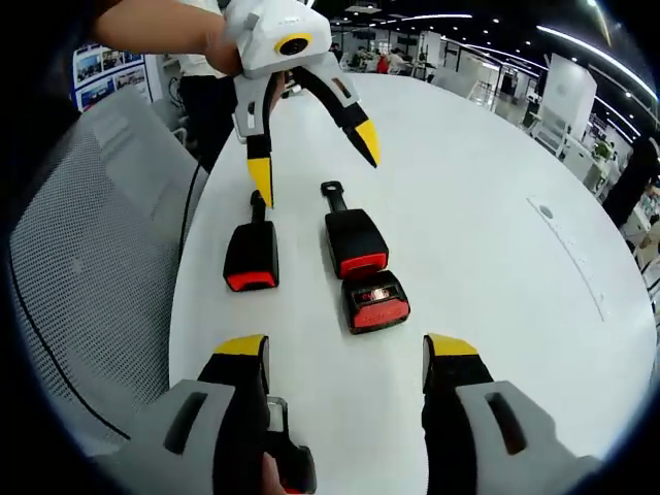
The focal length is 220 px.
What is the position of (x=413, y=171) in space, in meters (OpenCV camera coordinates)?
(0.129, -0.130, 0.342)

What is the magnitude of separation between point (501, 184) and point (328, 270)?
40.3 centimetres

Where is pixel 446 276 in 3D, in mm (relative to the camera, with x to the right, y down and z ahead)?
(117, 31, 215)

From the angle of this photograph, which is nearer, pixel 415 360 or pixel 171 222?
pixel 415 360

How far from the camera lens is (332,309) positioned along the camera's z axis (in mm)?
193

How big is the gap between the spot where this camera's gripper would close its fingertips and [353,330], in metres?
0.04

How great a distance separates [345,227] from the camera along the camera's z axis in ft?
0.71

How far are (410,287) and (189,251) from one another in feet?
0.87

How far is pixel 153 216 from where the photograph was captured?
21.6 cm

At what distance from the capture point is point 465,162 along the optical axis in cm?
38.1

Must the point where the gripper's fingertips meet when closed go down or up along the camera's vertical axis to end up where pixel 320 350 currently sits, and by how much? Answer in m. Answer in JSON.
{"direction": "down", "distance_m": 0.024}

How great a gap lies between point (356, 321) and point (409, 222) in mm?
157

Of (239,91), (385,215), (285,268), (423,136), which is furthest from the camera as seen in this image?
(423,136)

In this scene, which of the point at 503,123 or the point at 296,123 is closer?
the point at 296,123

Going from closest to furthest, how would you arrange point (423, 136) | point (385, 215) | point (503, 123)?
point (385, 215), point (423, 136), point (503, 123)

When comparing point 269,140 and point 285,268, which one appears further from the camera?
point 285,268

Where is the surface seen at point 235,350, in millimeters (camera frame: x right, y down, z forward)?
(-46, 47, 84)

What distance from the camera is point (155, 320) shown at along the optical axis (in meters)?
0.17

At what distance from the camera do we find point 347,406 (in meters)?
0.14

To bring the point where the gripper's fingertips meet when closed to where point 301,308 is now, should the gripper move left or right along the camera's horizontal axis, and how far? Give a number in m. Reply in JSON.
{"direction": "left", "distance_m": 0.037}

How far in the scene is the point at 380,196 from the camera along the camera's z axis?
0.30 m

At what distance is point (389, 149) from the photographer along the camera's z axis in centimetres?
38.8

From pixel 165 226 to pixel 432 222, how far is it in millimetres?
365

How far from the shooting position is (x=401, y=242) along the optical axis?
24.5 cm

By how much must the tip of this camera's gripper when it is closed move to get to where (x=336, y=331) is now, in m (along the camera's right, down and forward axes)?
(-0.005, 0.011, 0.054)

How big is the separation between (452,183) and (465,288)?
209mm

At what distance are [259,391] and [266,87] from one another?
218 mm
